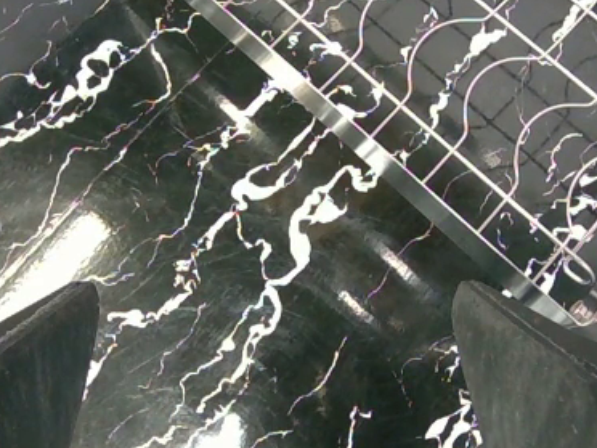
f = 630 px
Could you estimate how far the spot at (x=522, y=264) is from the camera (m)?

0.379 m from the camera.

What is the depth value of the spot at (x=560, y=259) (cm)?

The spot at (x=560, y=259) sits about 37.9 cm away.

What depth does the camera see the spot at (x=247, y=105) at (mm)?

Roughly 397 mm.

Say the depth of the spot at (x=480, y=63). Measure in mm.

I'd say 409 mm.

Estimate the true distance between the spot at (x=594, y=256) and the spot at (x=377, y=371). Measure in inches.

5.9 in or so.

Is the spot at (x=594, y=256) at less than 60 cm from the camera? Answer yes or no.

yes

